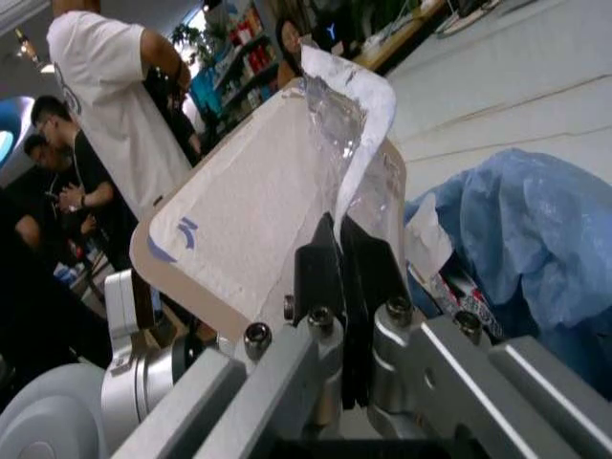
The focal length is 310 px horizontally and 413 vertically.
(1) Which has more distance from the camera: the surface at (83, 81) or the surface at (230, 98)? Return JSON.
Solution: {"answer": "surface at (230, 98)"}
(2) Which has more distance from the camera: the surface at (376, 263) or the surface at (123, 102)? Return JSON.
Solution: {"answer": "surface at (123, 102)"}
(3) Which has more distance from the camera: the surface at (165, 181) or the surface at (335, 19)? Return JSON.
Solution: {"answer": "surface at (335, 19)"}
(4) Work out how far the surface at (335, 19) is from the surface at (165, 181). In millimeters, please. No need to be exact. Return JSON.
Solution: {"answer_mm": 1276}
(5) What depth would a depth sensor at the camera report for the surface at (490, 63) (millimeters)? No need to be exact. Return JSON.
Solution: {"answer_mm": 574}
